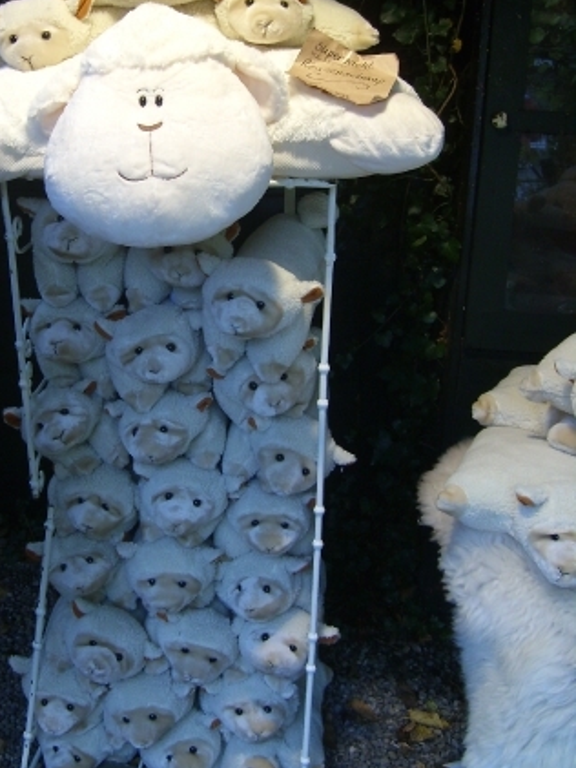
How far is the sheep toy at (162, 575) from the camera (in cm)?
210.3
